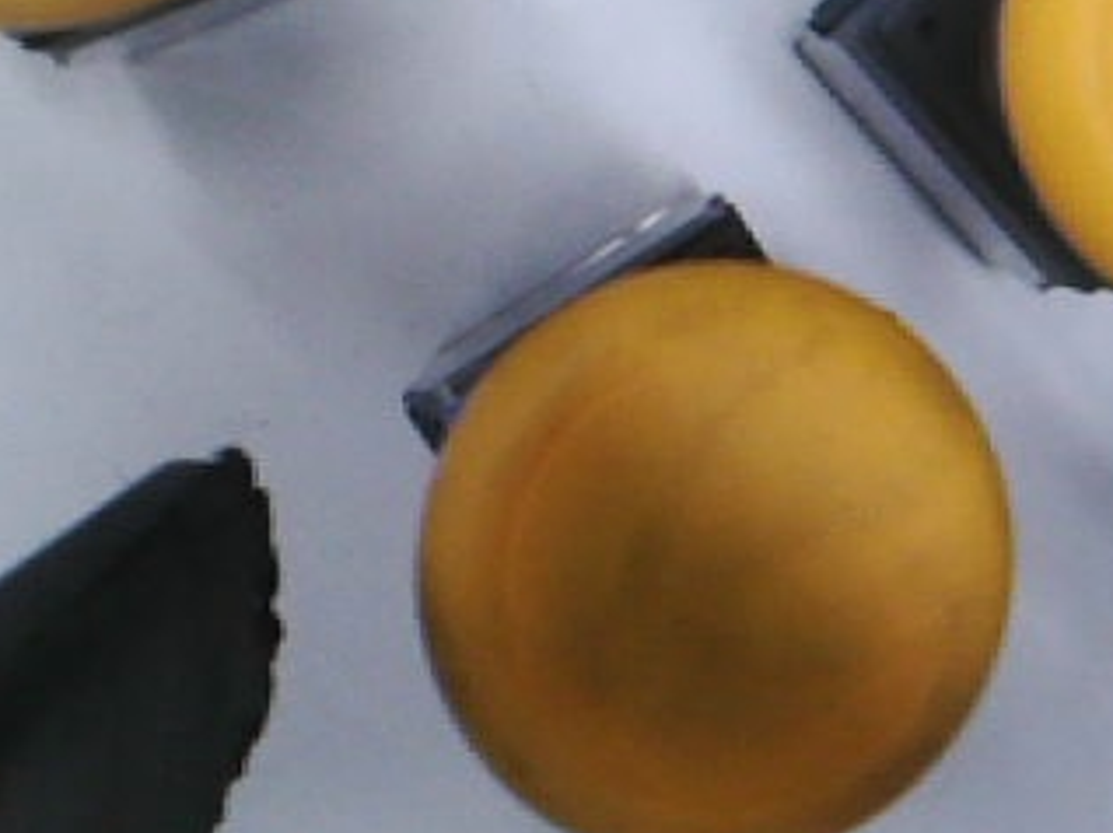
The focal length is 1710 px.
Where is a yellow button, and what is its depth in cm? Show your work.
Position in the image: (715, 579)
Opposite edges: (421, 563), (1009, 563)
Size in pixels = 1009 - 421 = 588 px
True size ≈ 3.8 cm
Distance = focal length · true size / size in pixels = 1710 · 3.8 / 588 = 11.1 cm
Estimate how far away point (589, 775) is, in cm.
10.7
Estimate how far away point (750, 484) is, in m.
0.108
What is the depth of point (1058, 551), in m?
0.189
